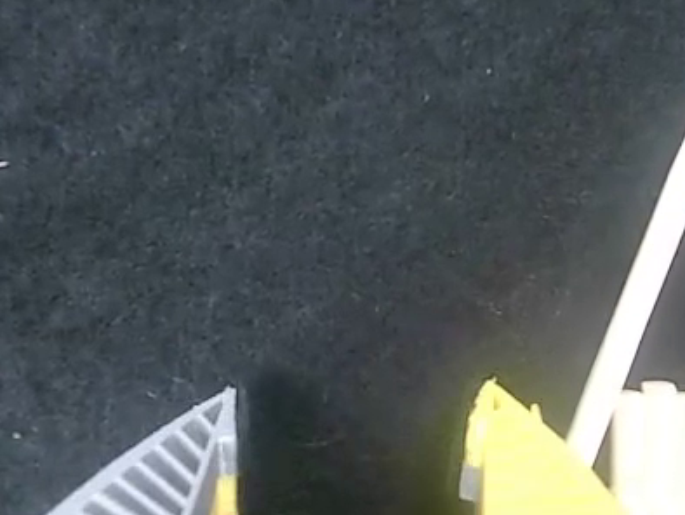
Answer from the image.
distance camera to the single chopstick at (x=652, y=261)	0.136m
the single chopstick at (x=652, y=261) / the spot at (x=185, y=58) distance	0.085m
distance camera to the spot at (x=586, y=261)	0.139m
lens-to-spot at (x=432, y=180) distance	0.135m
